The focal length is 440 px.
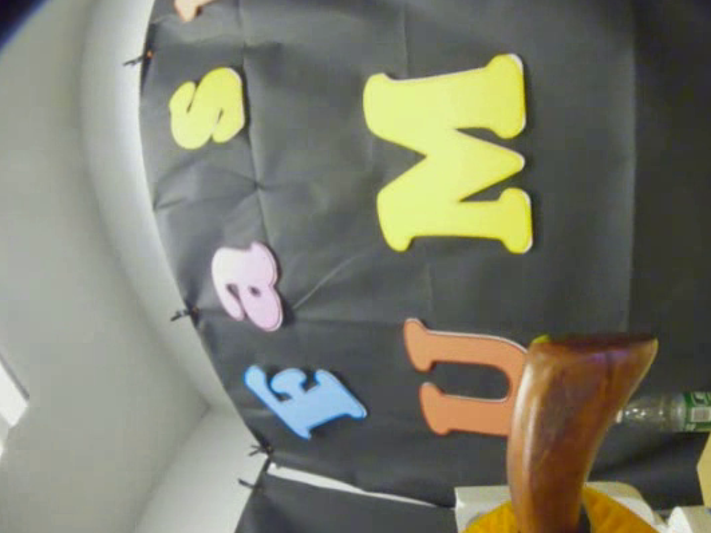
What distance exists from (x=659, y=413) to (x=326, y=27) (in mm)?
965

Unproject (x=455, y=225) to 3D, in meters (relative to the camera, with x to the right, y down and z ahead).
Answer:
(0.178, -0.084, 0.760)

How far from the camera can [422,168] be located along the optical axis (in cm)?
75.3

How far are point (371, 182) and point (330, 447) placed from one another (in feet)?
2.954

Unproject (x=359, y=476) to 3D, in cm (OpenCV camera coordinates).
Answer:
(-4.3, 72.4, 122.1)

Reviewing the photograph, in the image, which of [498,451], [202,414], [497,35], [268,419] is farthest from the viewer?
[202,414]

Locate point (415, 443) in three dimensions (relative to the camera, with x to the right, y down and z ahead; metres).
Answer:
(0.133, 0.537, 1.070)

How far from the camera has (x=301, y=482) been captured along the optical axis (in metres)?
1.314

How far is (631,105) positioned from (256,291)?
0.968 meters

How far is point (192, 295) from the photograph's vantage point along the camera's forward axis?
126.0cm

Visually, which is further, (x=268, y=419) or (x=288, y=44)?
(x=268, y=419)

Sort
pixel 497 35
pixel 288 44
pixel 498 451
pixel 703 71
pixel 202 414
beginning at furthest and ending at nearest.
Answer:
pixel 202 414 > pixel 498 451 > pixel 288 44 > pixel 497 35 > pixel 703 71

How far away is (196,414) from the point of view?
2.524m

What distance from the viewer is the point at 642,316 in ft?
1.989

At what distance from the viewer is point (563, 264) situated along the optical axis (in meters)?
0.670

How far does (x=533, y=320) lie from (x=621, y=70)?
53.5 cm

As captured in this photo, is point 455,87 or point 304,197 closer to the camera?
point 455,87

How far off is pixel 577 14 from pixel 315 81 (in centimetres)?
49.7

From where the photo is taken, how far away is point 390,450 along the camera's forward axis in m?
1.122

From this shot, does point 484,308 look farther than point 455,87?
Yes

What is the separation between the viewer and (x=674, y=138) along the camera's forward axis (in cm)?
48.4

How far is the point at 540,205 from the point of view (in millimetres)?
656

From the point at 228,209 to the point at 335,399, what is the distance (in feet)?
2.077
